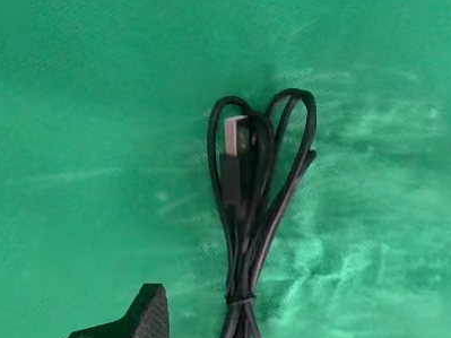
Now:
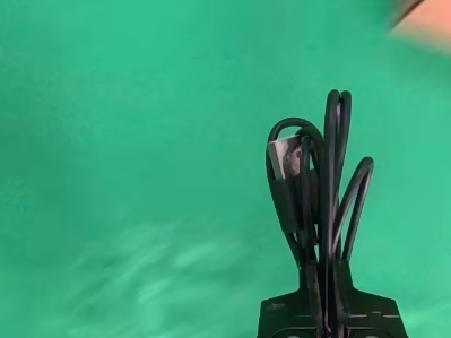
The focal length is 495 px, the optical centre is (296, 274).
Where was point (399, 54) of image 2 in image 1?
out of view
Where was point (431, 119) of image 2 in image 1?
out of view
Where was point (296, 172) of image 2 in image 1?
moved
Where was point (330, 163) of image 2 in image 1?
moved
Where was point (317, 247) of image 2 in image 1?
moved
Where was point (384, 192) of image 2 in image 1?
out of view
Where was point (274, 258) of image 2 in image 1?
out of view
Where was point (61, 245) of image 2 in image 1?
[188, 75]
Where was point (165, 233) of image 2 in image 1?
[345, 67]
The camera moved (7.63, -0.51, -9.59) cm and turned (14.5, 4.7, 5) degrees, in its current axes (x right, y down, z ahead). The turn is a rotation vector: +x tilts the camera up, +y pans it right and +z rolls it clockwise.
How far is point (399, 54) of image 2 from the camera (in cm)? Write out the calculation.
In image 1: out of view, so can't triangulate
Depth by eye ≈ 32.9 cm
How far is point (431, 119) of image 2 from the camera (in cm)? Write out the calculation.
In image 1: out of view, so can't triangulate
Depth by eye ≈ 34.0 cm
